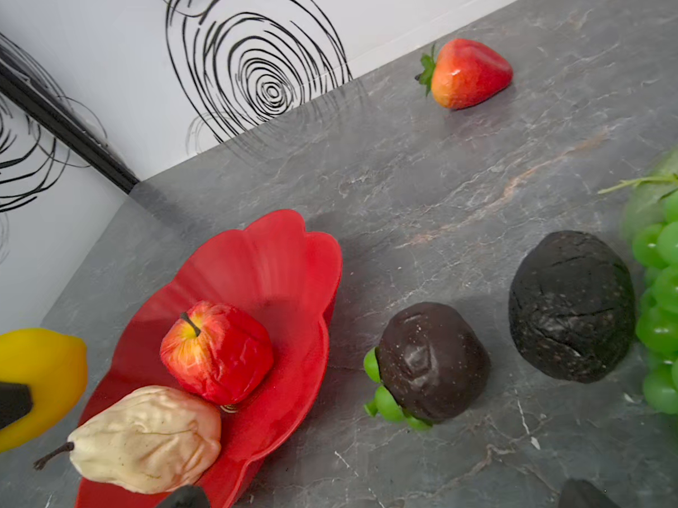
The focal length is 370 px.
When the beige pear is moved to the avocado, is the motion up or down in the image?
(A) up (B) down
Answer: A
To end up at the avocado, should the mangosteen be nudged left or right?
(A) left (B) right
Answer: B
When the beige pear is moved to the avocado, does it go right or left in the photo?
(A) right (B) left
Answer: A
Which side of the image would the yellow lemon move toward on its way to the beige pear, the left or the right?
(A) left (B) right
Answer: B
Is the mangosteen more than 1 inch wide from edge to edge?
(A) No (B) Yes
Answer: B
